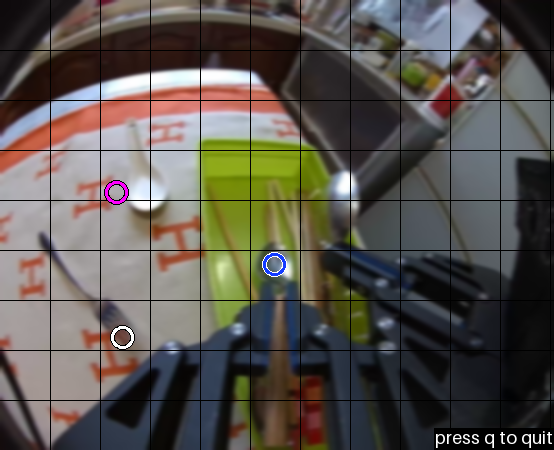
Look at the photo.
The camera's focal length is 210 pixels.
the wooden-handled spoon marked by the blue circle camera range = 14.4 cm
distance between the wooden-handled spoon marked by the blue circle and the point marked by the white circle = 13.1 cm
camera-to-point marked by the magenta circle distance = 16.3 cm
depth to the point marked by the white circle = 11.6 cm
